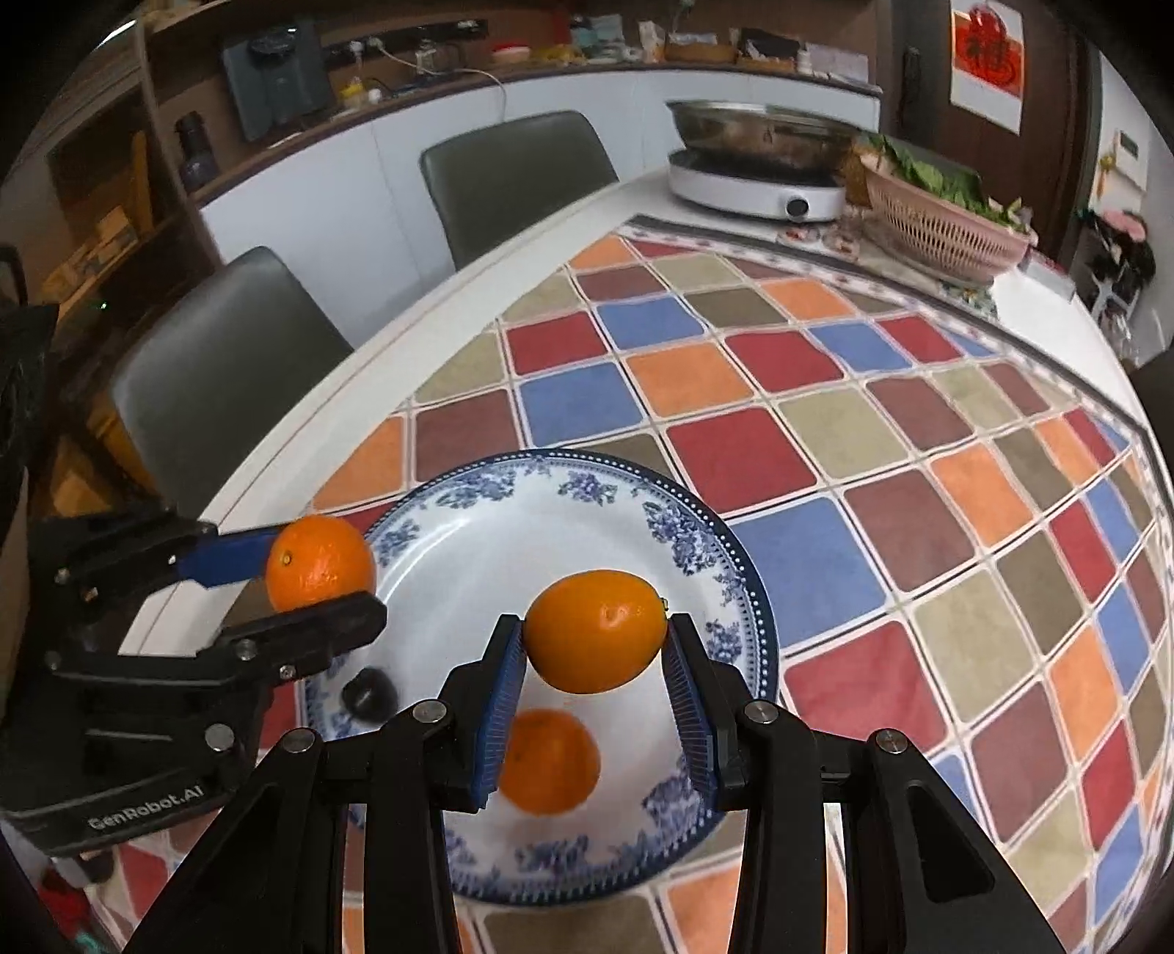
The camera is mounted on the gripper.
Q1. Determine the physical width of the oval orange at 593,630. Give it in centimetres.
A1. 3.7 cm

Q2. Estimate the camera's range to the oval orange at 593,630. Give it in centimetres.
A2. 10.6 cm

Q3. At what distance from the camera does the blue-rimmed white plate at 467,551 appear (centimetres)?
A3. 22.0 cm

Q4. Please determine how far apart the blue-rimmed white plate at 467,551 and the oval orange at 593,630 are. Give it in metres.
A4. 0.131 m

